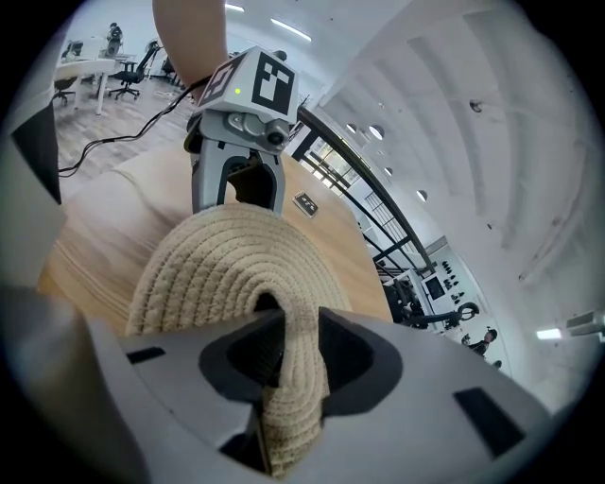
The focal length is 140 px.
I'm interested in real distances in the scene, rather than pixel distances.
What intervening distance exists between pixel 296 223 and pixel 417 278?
1941 mm

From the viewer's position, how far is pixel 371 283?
45.5cm

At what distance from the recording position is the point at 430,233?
180.74 inches

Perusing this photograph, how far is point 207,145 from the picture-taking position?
98mm

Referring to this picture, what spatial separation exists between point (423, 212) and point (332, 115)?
5.75 meters

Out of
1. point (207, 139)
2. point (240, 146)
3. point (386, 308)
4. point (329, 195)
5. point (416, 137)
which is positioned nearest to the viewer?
point (207, 139)

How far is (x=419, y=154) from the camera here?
3957 millimetres

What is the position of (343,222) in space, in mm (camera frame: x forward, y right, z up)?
(630, 195, 76)

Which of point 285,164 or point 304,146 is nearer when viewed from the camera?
point 285,164

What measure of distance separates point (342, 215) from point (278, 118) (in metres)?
0.62

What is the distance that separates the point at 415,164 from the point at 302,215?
23.679 ft

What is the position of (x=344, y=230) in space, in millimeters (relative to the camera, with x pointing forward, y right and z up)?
(581, 183, 38)

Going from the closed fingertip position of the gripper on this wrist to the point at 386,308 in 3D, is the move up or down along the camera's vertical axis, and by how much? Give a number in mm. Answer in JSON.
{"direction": "down", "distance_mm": 189}

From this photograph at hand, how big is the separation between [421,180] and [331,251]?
292.50 inches

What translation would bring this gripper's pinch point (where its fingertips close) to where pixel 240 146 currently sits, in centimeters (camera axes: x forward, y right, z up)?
(1.7, -5.4, 14.8)

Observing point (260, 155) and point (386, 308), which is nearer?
point (260, 155)

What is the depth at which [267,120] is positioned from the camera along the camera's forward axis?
0.390 ft

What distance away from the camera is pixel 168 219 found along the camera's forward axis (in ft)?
0.61

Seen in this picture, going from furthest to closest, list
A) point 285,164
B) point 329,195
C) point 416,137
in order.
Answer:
point 416,137
point 329,195
point 285,164

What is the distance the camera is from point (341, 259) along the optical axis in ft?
1.36

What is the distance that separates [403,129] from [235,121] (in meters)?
6.23

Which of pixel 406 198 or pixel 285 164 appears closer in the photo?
pixel 285 164

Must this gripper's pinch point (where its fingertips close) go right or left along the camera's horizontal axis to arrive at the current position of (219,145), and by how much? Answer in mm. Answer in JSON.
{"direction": "left", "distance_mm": 69}

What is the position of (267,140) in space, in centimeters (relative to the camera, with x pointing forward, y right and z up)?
(13.6, -3.6, 10.9)

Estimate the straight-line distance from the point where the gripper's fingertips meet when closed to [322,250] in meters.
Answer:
0.28

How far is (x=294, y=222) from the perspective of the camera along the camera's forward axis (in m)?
0.37

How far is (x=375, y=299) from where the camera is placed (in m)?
0.41
